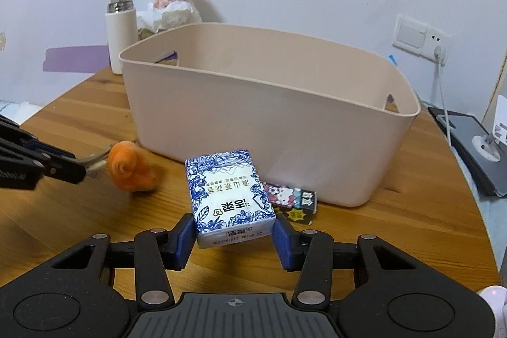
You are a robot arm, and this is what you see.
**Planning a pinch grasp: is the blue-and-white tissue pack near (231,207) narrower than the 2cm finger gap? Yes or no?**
No

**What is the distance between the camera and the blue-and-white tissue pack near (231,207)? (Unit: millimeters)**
The blue-and-white tissue pack near (231,207) sits about 141mm away.

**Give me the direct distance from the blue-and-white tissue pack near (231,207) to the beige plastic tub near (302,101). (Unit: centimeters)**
roughly 9.3cm

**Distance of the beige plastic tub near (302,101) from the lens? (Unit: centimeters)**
It's about 18.1cm away.

